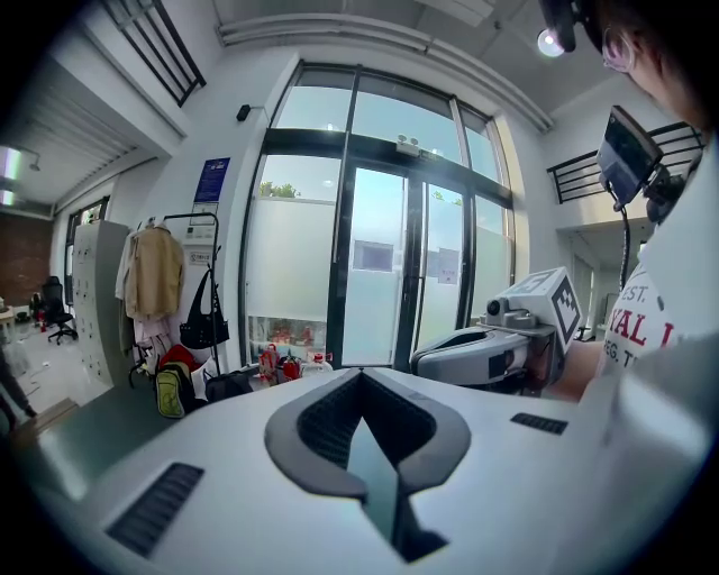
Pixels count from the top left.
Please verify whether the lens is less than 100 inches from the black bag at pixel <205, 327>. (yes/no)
yes
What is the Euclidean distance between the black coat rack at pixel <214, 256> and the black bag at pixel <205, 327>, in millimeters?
Straight line: 551 millimeters.
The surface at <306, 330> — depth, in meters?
It's about 1.785 meters away.
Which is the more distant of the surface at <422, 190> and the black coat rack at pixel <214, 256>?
The surface at <422, 190> is more distant.
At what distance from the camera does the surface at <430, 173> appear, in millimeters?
That's 1814 millimeters.
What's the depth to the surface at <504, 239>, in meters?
Approximately 2.121 meters.
